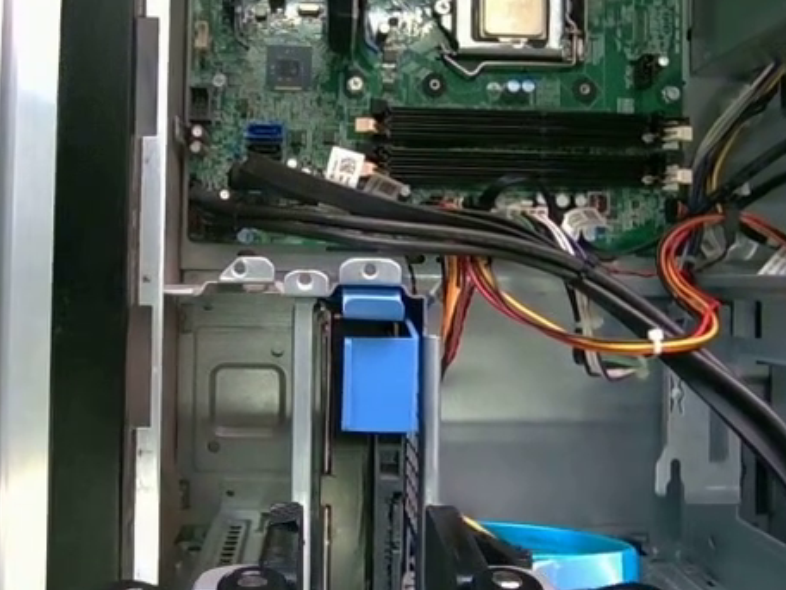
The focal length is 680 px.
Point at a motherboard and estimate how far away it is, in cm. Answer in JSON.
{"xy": [435, 21], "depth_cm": 33.3}
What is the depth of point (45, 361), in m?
0.342
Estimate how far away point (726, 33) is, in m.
0.318
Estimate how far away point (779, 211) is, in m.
0.345
